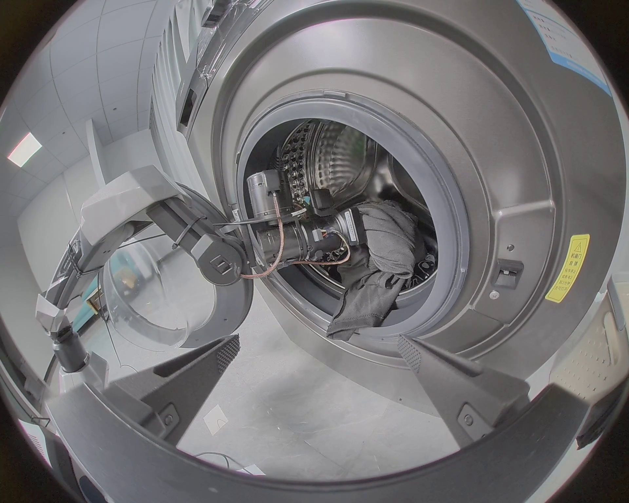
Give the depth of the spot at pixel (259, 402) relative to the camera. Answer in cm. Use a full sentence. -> Judging by eye, the spot at pixel (259, 402) is 43 cm from the camera.
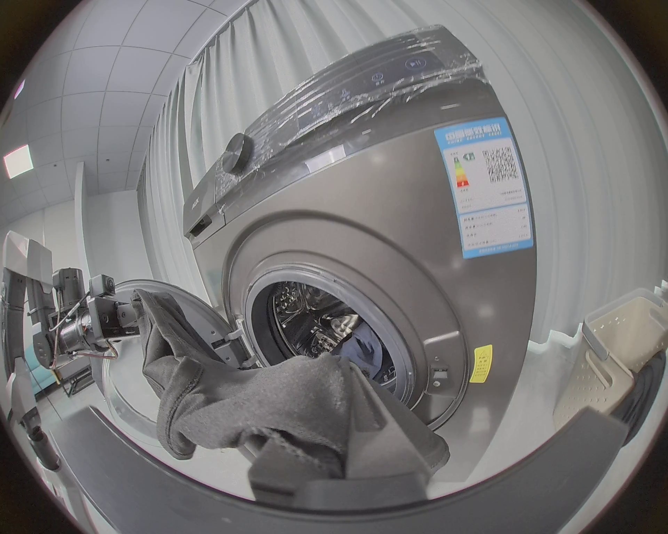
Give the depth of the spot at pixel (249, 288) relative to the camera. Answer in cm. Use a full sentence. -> Judging by eye, the spot at pixel (249, 288) is 30 cm from the camera.
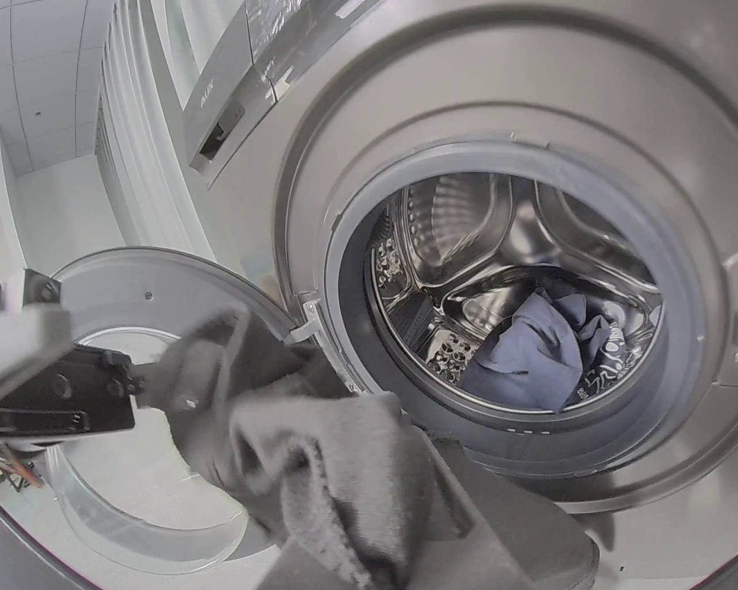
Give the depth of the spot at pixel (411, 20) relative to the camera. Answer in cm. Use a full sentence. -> Judging by eye, the spot at pixel (411, 20) is 13 cm from the camera.
